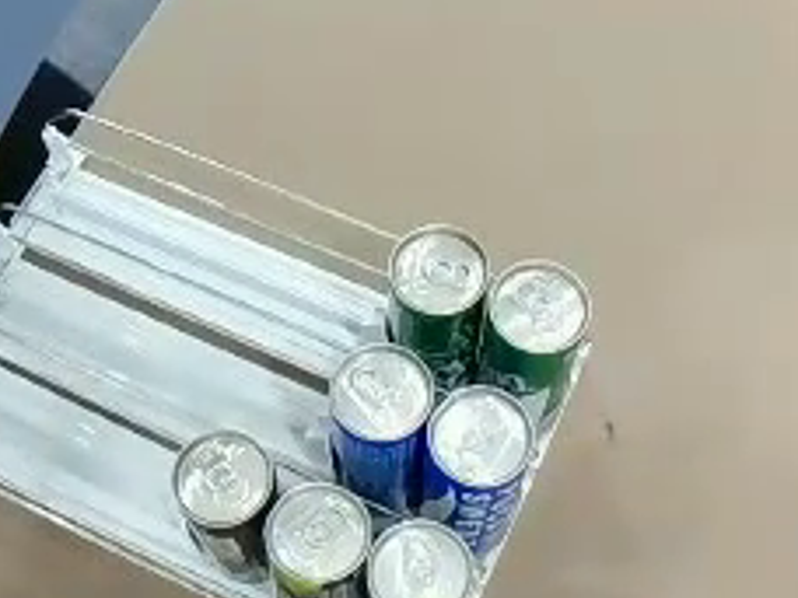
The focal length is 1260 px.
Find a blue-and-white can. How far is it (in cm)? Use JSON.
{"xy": [477, 438], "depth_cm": 59.7}
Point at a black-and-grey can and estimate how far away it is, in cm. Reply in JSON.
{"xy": [229, 484], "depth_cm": 61.6}
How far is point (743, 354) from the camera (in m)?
0.752
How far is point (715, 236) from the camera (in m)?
0.788
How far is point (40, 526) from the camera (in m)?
0.742
